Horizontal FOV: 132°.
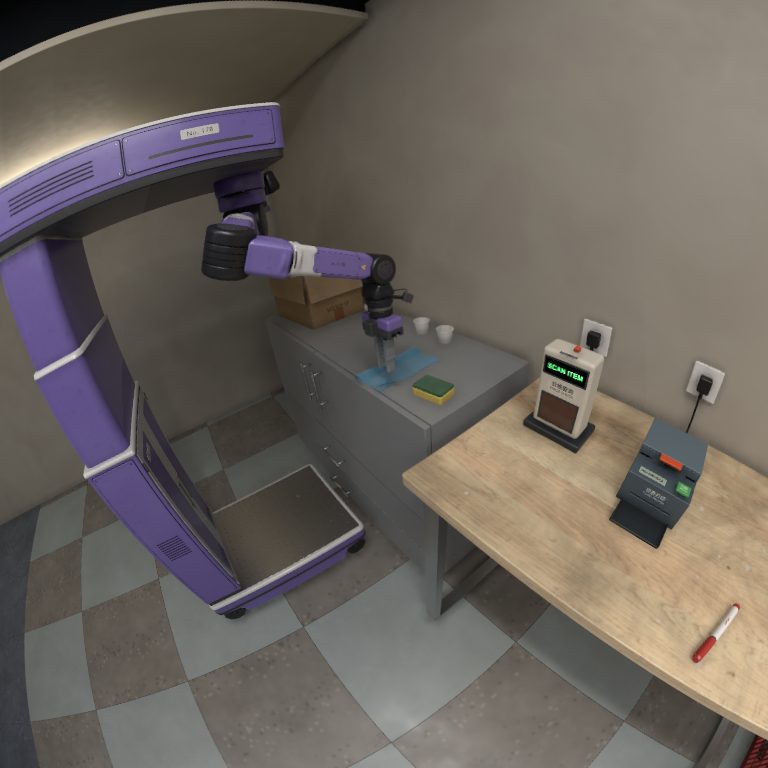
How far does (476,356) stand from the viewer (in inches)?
40.66

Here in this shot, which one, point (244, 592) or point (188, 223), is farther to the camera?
point (188, 223)

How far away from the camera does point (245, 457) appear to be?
2.035m

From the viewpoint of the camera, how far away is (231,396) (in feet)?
8.190

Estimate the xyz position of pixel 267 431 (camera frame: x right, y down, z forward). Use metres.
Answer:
(-0.828, 0.338, 2.256)

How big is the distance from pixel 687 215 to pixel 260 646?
1.913m

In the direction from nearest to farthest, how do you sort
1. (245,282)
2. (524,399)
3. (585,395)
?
(585,395), (524,399), (245,282)

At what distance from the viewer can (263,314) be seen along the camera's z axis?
2419mm

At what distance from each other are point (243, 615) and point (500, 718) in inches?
43.94

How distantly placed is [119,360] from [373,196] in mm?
1154

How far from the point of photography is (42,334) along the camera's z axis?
45.0cm

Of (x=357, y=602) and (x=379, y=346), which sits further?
(x=357, y=602)

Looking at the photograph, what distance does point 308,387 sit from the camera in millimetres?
1286

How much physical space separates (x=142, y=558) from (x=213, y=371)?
146.1 centimetres

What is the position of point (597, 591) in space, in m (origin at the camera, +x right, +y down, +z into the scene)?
(0.327, 0.318, 0.367)

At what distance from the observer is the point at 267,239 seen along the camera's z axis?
56.3 centimetres

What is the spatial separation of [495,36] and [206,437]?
2.748m

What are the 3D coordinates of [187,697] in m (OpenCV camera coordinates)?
(-0.794, 1.267, 0.742)

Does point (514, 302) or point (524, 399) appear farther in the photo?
point (514, 302)

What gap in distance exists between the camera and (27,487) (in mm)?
1489

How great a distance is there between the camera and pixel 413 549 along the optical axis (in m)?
1.174

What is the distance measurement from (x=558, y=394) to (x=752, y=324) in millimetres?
502

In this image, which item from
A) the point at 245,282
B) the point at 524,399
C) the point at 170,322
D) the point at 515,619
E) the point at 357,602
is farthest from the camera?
the point at 245,282
